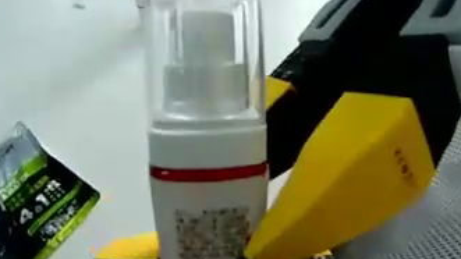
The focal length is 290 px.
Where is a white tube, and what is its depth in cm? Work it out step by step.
Location: (204, 28)
Opposite edges: (150, 176), (267, 173)
Apparent span = sqrt((267 - 150)^2 + (176 - 173)^2) = 117 px
True span ≈ 2.7 cm
Distance = focal length * true span / apparent span = 290 * 2.7 / 117 = 6.7 cm
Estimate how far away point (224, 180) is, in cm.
6.3
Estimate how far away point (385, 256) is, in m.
0.156
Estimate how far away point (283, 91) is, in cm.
9.3
